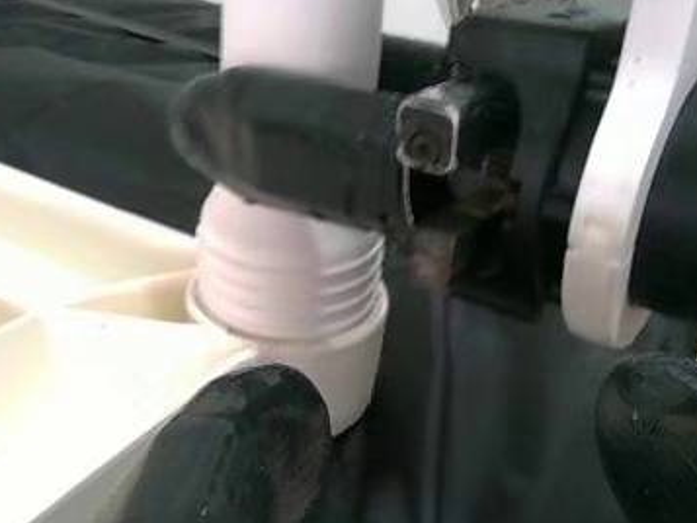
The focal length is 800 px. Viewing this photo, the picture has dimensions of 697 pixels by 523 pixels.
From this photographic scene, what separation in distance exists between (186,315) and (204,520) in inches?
7.22

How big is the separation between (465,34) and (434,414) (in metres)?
0.162

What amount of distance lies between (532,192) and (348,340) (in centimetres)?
11.2

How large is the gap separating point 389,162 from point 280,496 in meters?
0.071

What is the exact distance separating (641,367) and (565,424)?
0.189 meters

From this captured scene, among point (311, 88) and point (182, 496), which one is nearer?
point (182, 496)

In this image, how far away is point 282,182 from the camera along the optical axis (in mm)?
157

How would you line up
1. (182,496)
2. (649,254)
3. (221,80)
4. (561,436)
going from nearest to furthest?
(182,496) → (649,254) → (221,80) → (561,436)

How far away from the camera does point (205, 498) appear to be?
6.4 cm

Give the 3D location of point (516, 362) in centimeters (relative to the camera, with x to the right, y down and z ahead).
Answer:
(6.5, 3.9, 30.0)

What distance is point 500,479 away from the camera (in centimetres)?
24.4

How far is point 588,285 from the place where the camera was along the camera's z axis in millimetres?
127

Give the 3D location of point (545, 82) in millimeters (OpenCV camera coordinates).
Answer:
(31, -28, 127)

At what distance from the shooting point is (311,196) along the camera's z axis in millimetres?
152

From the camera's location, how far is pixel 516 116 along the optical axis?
0.130 meters

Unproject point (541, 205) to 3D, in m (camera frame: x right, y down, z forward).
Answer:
(0.032, -0.009, 0.129)

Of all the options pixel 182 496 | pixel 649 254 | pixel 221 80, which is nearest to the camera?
pixel 182 496

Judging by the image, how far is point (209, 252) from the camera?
0.218 m

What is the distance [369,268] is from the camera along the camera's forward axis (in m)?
0.229

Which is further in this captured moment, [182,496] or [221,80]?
[221,80]

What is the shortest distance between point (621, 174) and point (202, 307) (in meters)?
0.139

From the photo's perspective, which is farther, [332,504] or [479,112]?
[332,504]

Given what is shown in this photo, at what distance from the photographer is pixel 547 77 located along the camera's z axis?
0.416 feet
